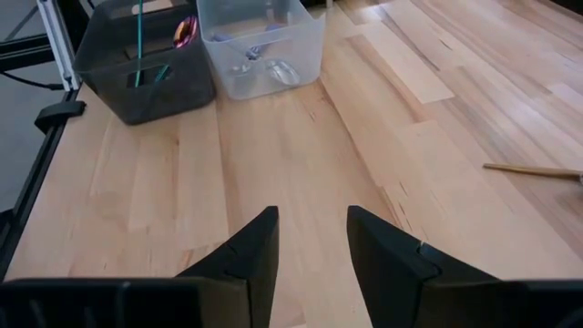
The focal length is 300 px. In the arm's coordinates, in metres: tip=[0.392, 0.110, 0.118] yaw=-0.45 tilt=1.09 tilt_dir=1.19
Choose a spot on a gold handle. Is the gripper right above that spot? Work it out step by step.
Gold handle: pixel (569, 174)
Where the gripper would land: (326, 314)
Gap right in the picture: about 0.224 m
Gap up in the picture: about 0.109 m
Picture right, in the arm's axes = (cos(yaw), sin(yaw)) = (cos(-0.45), sin(-0.45)) = (0.900, -0.435)
Picture up, in the arm's axes = (-sin(yaw), cos(yaw)) = (0.435, 0.900)
Move = gap right * picture right + gap up * picture up = 0.224 * (0.900, -0.435) + 0.109 * (0.435, 0.900) = (0.249, 0.001) m
New position = tip + move = (0.392, 0.110) + (0.249, 0.001) = (0.641, 0.111) m
Distance to move = sqrt(0.249^2 + 0.001^2) = 0.249 m
Lined up (within 0.02 m)? 0.249 >= 0.02, so no
